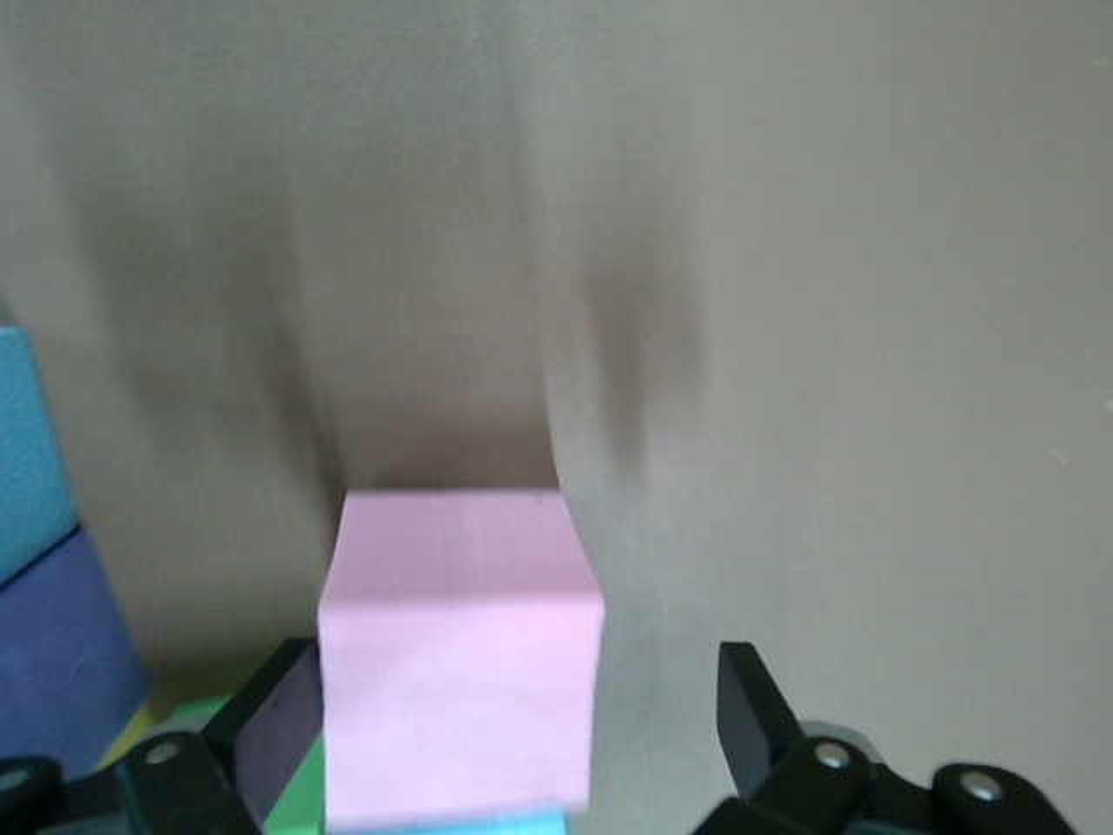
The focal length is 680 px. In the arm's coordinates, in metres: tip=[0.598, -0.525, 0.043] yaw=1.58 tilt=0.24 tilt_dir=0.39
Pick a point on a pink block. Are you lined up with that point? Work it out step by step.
Pink block: at (461, 654)
Spot straight below the gripper: (519, 679)
Offset right in the picture ≈ -0.013 m
Offset up in the picture ≈ 0.018 m
Picture right, in the arm's axes = (cos(yaw), sin(yaw)) = (cos(1.58), sin(1.58)) = (-0.009, 1.000)
Picture up, in the arm's axes = (-sin(yaw), cos(yaw)) = (-1.000, -0.009)
Move = offset right · picture right + offset up · picture up = -0.013 · (-0.009, 1.000) + 0.018 · (-1.000, -0.009) = (-0.018, -0.013) m
Target = tip + move = (0.598, -0.525) + (-0.018, -0.013) = (0.580, -0.538) m
Distance to move = √((-0.018)² + (-0.013)²) = 0.022 m
Lined up (within 0.02 m)? 0.022 ≥ 0.02, so no
